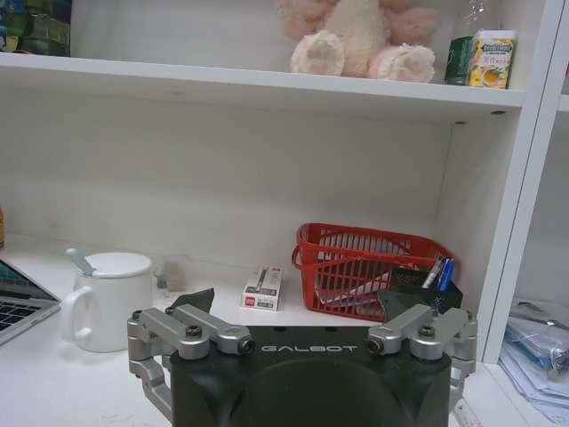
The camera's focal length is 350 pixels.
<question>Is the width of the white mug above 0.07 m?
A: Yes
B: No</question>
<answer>A</answer>
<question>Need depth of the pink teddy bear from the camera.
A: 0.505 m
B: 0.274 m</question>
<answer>A</answer>
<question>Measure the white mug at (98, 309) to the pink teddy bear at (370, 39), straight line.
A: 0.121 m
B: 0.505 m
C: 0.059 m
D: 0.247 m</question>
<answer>B</answer>
